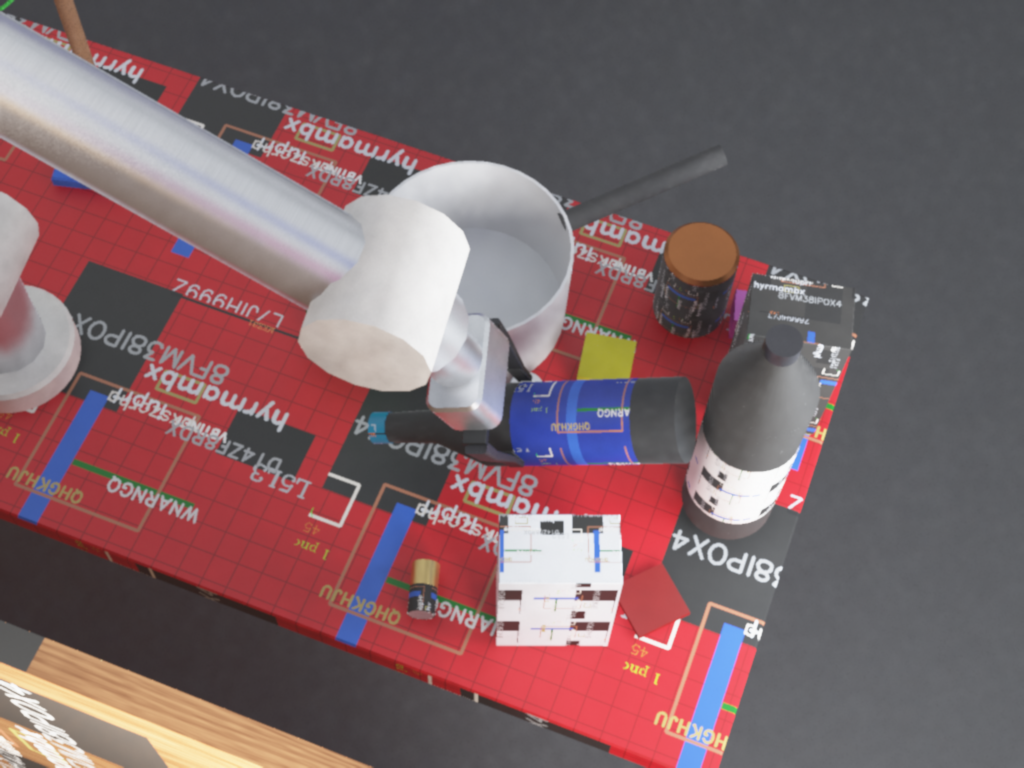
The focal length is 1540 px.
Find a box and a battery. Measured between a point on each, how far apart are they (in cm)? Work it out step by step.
Box: at (557, 579), depth ≈ 127.2 cm
Battery: at (423, 589), depth ≈ 141.2 cm
Offset across the image ≈ 12.2 cm
Depth offset = 141.2 - 127.2 = 14.0 cm
Distance = sqrt(offset across the image^2 + depth offset^2) = sqrt(12.2^2 + 14.0^2) = 18.6 cm
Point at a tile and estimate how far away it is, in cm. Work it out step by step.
Pixel: (651, 601)
Opposite edges: (638, 575), (663, 626)
Apparent span = sqrt((663 - 638)^2 + (626 - 575)^2) = 57 px
Actual span ≈ 5.3 cm
Depth = focal length * actual span / apparent span = 1540 * 5.3 / 57 = 143.2 cm
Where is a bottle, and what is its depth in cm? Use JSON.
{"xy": [571, 423], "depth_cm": 134.0}
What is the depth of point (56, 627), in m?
2.04
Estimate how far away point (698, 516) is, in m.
1.46
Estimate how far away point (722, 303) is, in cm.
152.4
